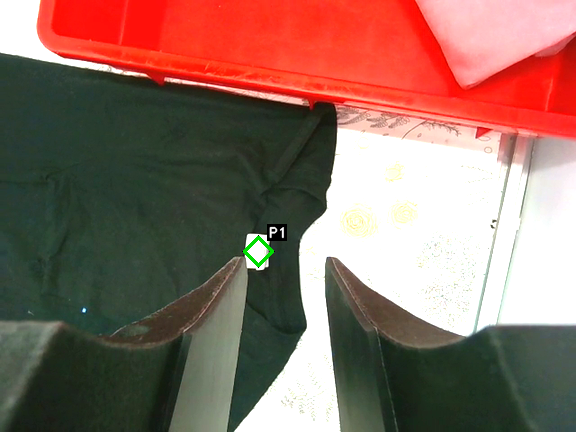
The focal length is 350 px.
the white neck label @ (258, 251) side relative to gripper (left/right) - left
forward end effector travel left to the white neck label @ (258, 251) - 102 mm
